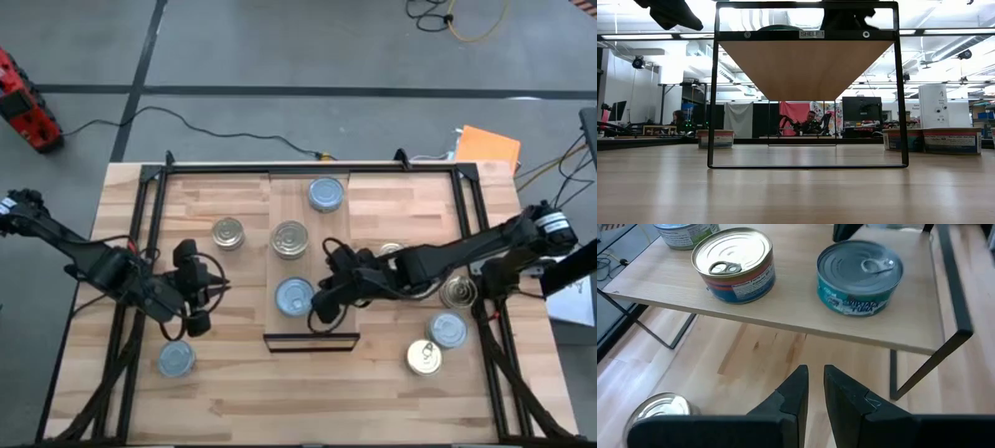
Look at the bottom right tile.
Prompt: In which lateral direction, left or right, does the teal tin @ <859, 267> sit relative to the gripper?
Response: right

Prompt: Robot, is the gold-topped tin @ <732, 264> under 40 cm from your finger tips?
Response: yes

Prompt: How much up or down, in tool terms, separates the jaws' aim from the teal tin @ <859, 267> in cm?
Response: up 5.3

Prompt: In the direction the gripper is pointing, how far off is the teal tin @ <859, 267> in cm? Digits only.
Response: 11.8

